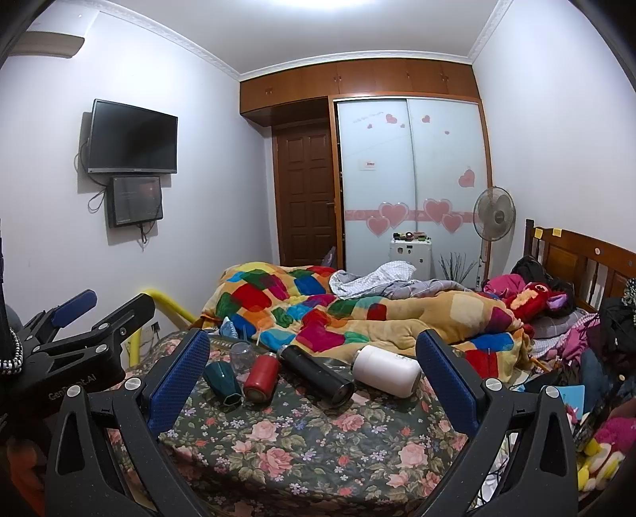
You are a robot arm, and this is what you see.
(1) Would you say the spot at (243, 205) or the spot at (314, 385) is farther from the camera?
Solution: spot at (243, 205)
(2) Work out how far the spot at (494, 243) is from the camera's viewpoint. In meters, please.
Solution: 1.9
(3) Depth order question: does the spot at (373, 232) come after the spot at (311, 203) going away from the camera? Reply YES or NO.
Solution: NO
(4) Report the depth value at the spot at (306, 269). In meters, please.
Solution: 1.5
